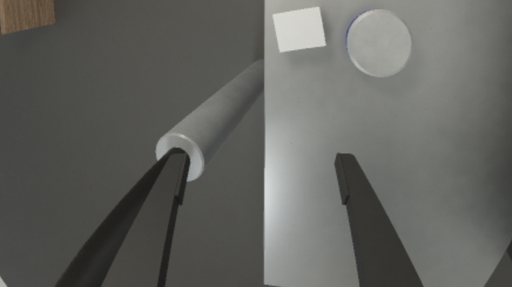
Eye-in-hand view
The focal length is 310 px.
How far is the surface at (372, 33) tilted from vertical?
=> 90°
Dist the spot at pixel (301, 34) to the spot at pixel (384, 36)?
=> 10.3 cm
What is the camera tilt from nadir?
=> 29°
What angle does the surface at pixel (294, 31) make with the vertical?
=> 90°
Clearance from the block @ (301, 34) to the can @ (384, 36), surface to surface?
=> 2.6 cm
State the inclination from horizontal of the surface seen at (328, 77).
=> 0°
